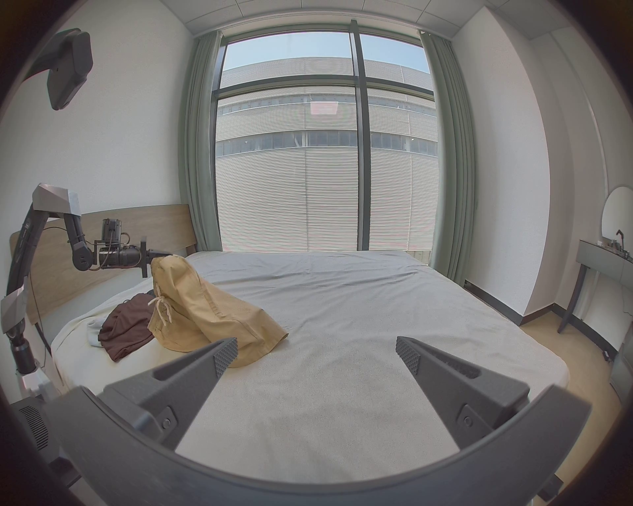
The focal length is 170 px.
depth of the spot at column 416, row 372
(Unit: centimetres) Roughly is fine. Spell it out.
Seven centimetres
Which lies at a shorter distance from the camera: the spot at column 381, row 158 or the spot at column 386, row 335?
The spot at column 386, row 335
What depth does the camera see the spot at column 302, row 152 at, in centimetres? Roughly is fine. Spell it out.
One hundred forty-three centimetres
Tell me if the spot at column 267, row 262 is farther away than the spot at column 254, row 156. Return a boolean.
False
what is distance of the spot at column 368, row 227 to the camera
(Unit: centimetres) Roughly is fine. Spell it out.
One hundred forty-seven centimetres
